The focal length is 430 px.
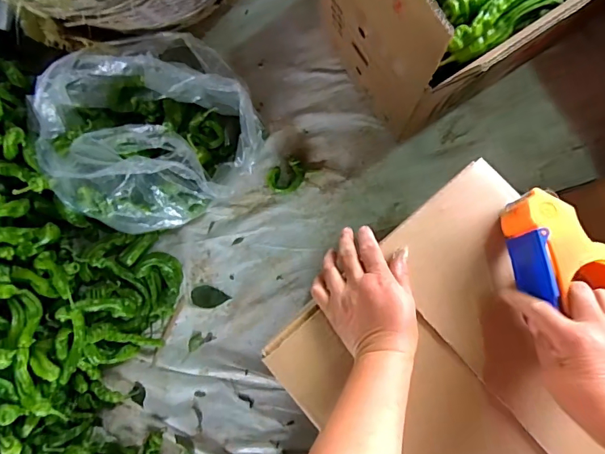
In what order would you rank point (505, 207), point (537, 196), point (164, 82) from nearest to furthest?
1. point (537, 196)
2. point (505, 207)
3. point (164, 82)

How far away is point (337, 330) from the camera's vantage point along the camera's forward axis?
46.3 cm

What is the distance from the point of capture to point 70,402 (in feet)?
3.311

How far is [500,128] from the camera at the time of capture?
3.286 ft

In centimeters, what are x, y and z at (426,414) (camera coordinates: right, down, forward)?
(12.9, 19.6, 45.1)

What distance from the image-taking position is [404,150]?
3.381 ft

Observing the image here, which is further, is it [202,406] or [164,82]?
[202,406]

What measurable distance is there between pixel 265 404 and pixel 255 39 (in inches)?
34.68

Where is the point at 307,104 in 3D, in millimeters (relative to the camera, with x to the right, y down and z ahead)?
(12, -307, 1082)

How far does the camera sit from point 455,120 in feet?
3.311

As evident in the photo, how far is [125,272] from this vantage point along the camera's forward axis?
1013mm

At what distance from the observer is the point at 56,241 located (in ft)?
3.371

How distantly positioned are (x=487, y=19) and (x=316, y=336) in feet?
1.652

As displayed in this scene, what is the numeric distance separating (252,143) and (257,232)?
0.227 m

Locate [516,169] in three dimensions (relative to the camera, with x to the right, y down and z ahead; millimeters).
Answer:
(504, -134, 1017)

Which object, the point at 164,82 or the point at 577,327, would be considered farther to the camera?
the point at 164,82

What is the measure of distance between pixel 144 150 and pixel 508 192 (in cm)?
74.5

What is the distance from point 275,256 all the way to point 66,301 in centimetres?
46.7

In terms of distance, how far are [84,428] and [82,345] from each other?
23.6 cm

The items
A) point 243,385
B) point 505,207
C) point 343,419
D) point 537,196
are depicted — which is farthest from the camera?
point 243,385

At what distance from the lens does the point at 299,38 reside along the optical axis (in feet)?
3.475

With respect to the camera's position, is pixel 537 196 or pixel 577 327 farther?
pixel 537 196

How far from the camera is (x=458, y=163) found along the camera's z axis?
103.4cm
